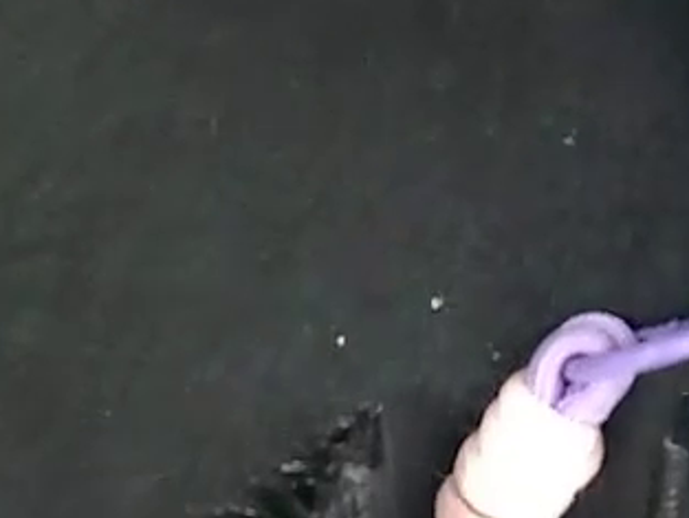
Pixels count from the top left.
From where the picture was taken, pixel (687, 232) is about 11.8cm away.
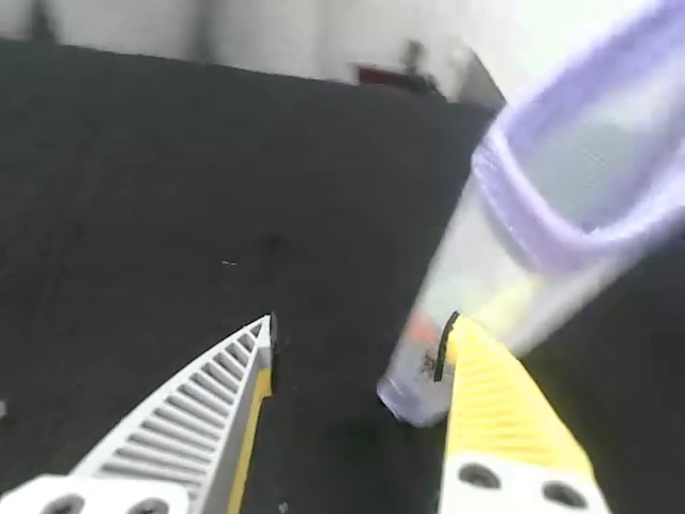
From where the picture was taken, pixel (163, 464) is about 8.4cm away.
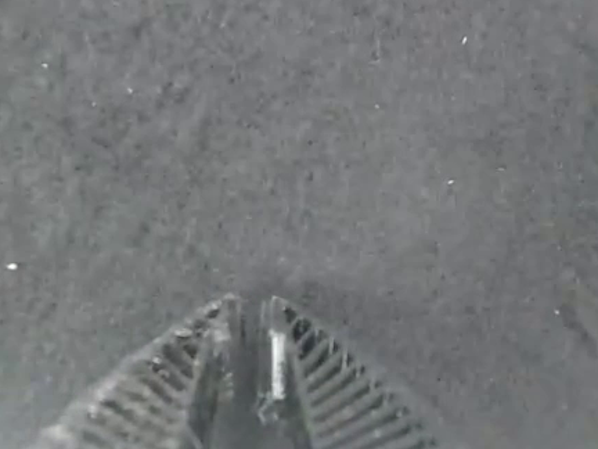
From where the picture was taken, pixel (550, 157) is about 15.5cm away.
